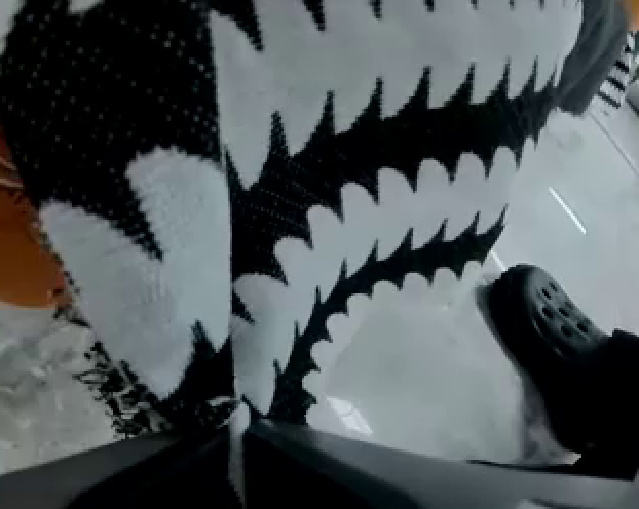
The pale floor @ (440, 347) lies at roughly 36.2 centimeters from the camera.
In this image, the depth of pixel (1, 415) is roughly 19.6 centimeters.
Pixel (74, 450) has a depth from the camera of 21.7 centimeters.
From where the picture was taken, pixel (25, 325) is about 25.0 centimeters away.
